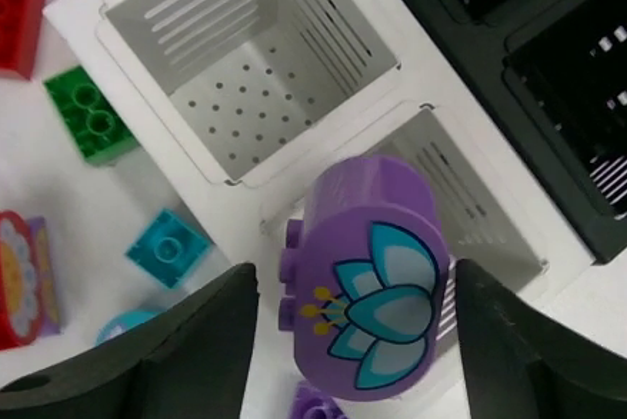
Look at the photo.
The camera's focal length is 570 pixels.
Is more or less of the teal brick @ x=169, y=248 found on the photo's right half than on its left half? less
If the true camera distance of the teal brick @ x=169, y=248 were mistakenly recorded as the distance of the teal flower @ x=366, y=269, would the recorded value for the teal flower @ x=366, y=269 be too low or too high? too high
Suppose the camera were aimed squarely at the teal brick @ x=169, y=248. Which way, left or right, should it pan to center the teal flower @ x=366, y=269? right
